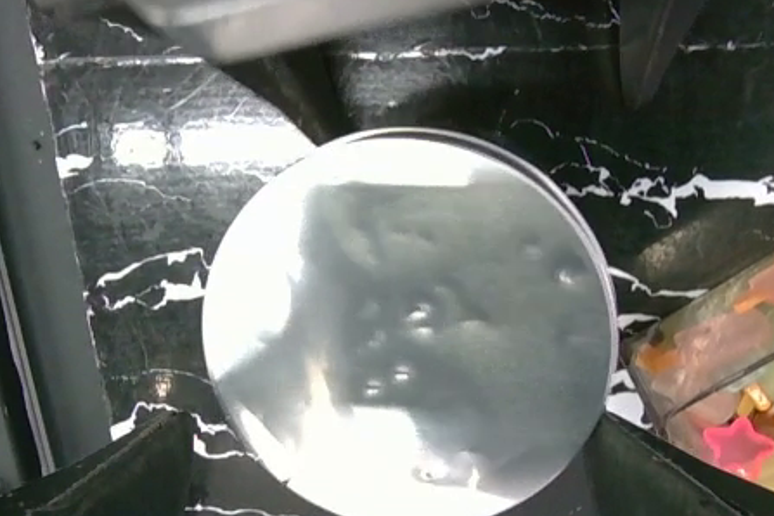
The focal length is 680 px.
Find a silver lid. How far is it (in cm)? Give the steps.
Pixel: (409, 305)
Edge pixels: (300, 161), (524, 498)
Size in the image = √((524 - 300)² + (498 - 161)²) = 405 px
Physical size ≈ 8.5 cm
Depth = focal length · physical size / size in the image = 680 · 8.5 / 405 = 14.3 cm
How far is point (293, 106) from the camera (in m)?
0.18
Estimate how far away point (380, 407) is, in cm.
14.3
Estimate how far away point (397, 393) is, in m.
0.14
